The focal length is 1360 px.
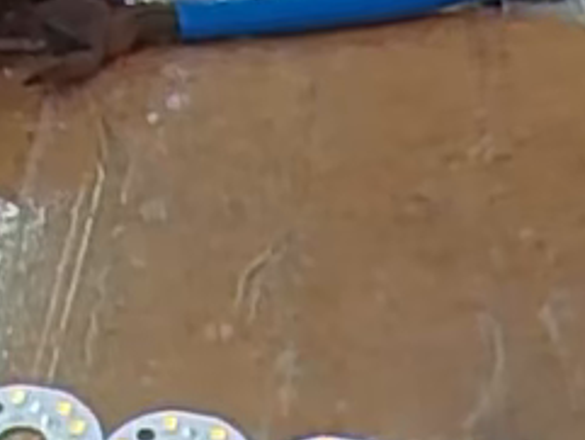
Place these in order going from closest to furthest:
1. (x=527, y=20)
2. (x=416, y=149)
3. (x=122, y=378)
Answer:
(x=122, y=378)
(x=416, y=149)
(x=527, y=20)

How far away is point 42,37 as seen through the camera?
352 millimetres

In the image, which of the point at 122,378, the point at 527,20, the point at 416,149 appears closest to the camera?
the point at 122,378

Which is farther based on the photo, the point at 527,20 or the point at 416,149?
the point at 527,20

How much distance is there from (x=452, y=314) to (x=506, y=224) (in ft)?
0.107

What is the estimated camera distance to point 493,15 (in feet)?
1.236

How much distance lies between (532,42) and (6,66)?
0.460 ft

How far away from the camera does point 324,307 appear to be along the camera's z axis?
289mm

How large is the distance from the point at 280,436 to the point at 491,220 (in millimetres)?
82

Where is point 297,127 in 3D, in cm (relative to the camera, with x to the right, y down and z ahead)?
(0.1, -2.3, 33.5)

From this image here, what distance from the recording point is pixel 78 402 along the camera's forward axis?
0.871ft

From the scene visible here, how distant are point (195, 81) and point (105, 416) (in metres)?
0.112

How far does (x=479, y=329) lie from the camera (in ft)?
0.945

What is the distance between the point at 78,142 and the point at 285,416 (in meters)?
0.098

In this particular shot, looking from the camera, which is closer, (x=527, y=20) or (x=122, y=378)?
(x=122, y=378)

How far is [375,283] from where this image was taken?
0.973 ft

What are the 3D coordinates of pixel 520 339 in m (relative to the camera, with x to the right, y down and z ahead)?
(0.048, 0.025, 0.286)

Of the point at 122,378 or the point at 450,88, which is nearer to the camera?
the point at 122,378

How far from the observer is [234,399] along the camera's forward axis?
271 millimetres

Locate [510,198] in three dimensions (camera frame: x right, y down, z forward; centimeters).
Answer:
(5.1, -0.5, 32.0)

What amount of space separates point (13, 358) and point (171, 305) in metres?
0.035

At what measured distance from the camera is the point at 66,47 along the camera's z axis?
349mm

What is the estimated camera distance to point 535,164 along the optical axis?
329mm
